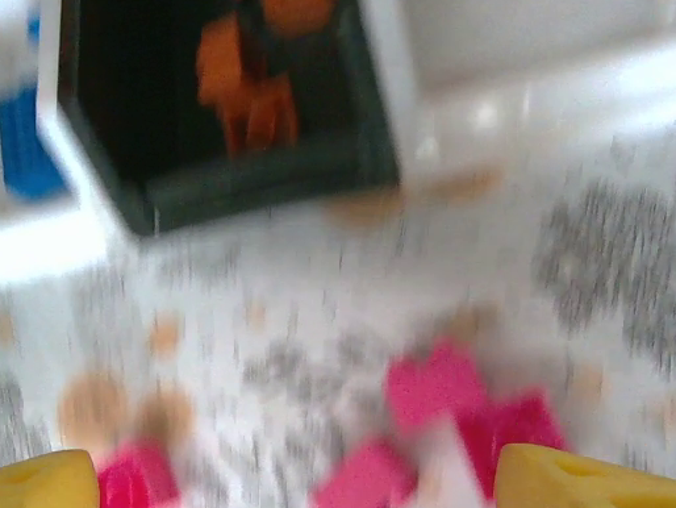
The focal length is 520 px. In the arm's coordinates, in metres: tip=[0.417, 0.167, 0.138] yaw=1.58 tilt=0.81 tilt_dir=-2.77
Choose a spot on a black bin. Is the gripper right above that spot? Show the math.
Black bin: at (222, 80)
Going straight down, the gripper lands at: (386, 455)
Offset right in the image ≈ -0.060 m
Offset up in the image ≈ 0.160 m
Image right, in the arm's axes = (cos(yaw), sin(yaw)) = (cos(1.58), sin(1.58)) = (-0.009, 1.000)
Image up, in the arm's axes = (-sin(yaw), cos(yaw)) = (-1.000, -0.009)
Move = offset right * image right + offset up * image up = -0.060 * (-0.009, 1.000) + 0.160 * (-1.000, -0.009) = (-0.159, -0.061) m
Target = tip + move = (0.417, 0.167) + (-0.159, -0.061) = (0.258, 0.106) m
Distance to move = sqrt((-0.159)^2 + (-0.061)^2) = 0.170 m
Lined up (within 0.02 m)? 0.170 >= 0.02, so no
